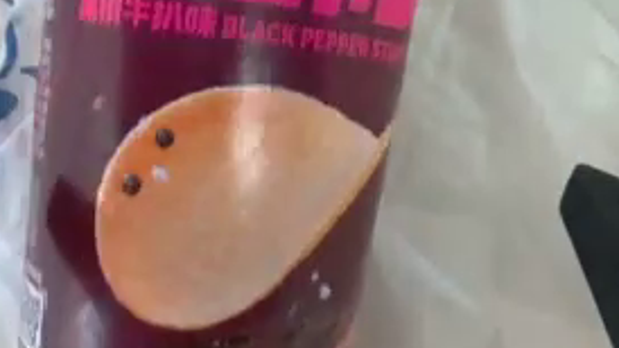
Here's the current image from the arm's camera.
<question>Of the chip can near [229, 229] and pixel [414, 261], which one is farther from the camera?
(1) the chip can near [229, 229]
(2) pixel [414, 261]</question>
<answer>2</answer>
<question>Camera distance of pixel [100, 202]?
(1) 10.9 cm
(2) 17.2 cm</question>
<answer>1</answer>
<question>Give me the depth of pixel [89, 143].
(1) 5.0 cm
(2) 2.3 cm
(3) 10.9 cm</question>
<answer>3</answer>
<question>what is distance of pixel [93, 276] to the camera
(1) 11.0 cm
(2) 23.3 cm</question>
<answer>1</answer>
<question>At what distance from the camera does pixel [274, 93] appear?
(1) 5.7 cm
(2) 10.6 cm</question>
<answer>2</answer>
